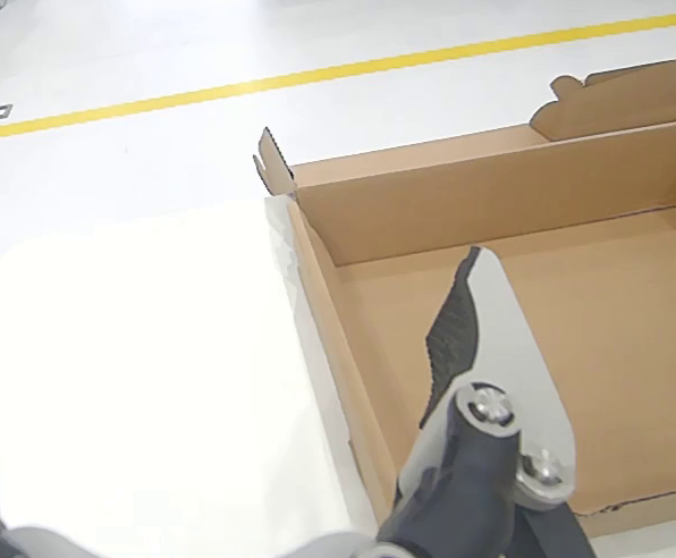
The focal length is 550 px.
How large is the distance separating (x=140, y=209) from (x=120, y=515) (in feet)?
4.529

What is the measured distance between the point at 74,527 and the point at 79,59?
99.28 inches

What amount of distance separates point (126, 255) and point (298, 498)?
23.5 cm

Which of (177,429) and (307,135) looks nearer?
(177,429)

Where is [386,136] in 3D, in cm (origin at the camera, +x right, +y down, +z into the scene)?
(15.5, -45.6, 181.1)

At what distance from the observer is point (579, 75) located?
203.4cm

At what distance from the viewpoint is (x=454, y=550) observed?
75 millimetres

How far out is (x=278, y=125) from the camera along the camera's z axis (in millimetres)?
1839

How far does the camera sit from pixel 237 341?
370 mm

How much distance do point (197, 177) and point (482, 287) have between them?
1.634 meters

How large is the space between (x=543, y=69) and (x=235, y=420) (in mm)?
2067

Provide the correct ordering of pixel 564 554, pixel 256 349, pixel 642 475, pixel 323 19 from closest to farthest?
pixel 564 554
pixel 642 475
pixel 256 349
pixel 323 19

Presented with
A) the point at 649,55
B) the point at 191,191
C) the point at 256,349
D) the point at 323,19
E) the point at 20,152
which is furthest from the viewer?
the point at 323,19

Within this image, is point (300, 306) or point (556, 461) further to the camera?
point (300, 306)

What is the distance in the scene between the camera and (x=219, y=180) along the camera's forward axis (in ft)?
5.374

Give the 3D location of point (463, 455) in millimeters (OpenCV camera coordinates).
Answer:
(17, 24, 84)

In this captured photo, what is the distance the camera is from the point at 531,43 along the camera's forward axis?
2195 millimetres

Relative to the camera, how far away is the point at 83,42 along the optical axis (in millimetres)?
2384

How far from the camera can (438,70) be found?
2.069 m

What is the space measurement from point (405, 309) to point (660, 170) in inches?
8.51

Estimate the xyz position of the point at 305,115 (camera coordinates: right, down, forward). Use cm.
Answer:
(-10.2, -56.7, 188.8)

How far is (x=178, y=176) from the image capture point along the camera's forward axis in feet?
5.422

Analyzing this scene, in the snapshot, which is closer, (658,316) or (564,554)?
(564,554)
